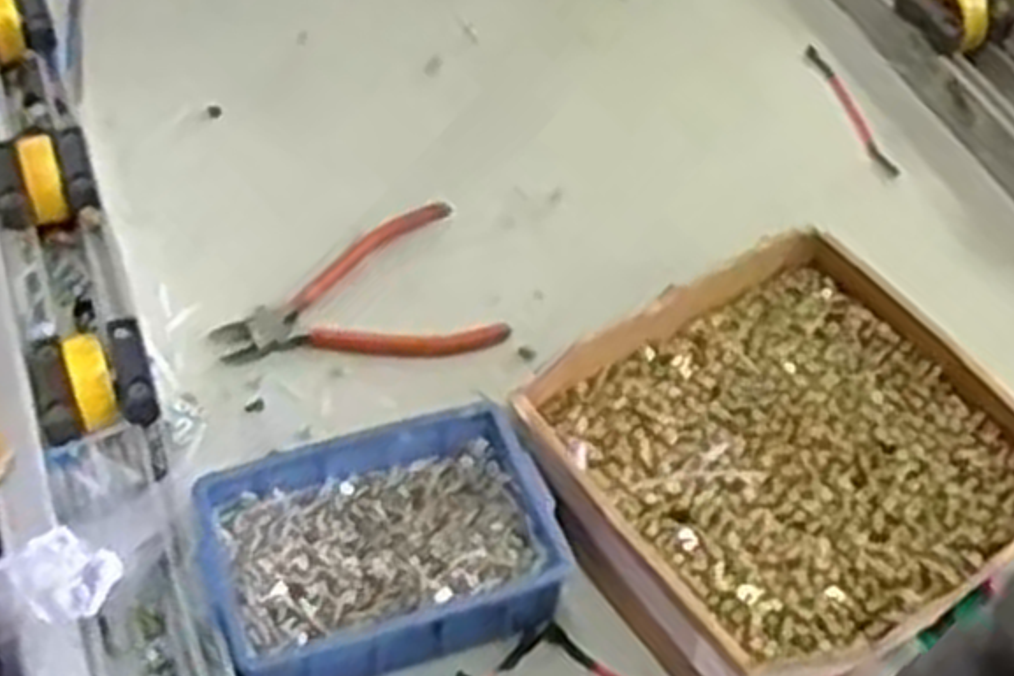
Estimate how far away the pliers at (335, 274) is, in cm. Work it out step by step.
Opposite edges: (210, 334), (449, 217)
Real size across the line of sight ~ 14.4 cm
Size in the image = sqrt((449 - 210)**2 + (334 - 217)**2) = 266 px
Focal length ~ 1360 px
Distance from the camera = focal length * real size / size in the image = 1360 * 14.4 / 266 = 73.6 cm
